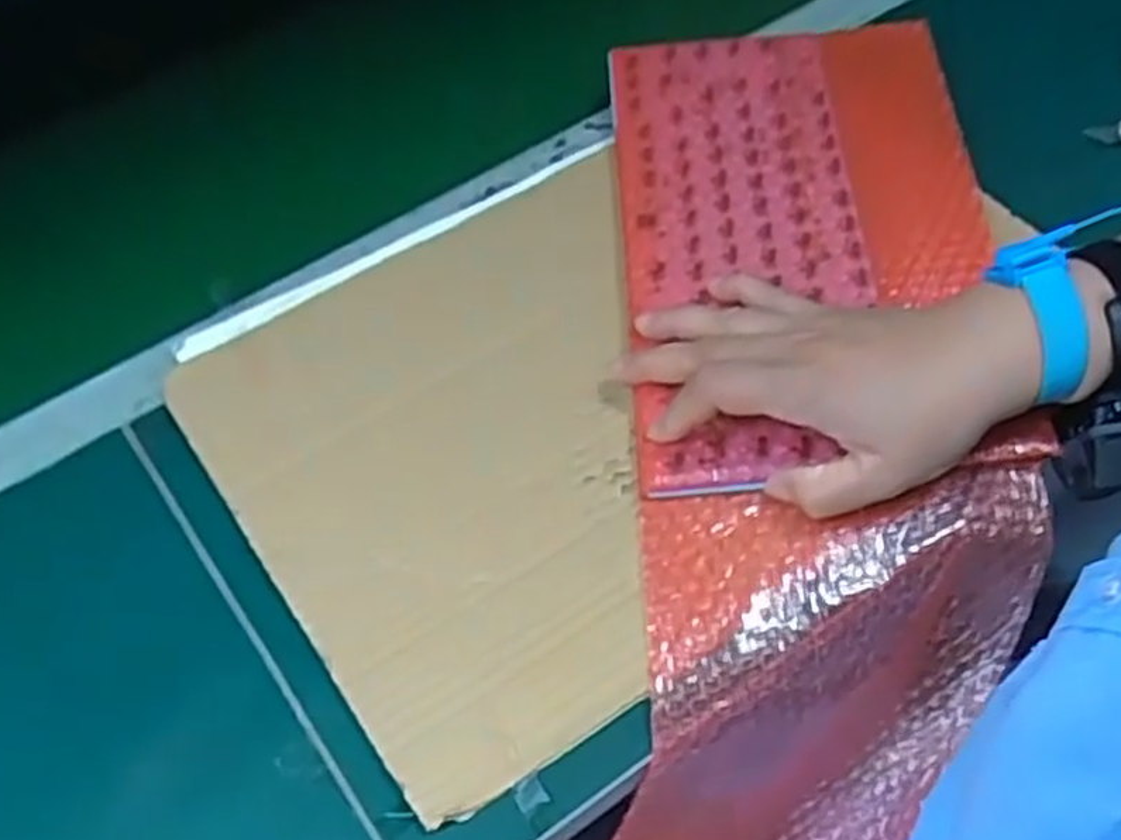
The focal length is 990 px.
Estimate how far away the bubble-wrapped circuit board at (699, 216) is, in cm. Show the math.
Endpoints: (731, 38), (760, 490)
Physical size ~ 23.3 cm
Size in pixels = sqrt((760 - 731)**2 + (490 - 38)**2) = 453 px
Depth = focal length * physical size / size in pixels = 990 * 23.3 / 453 = 50.9 cm
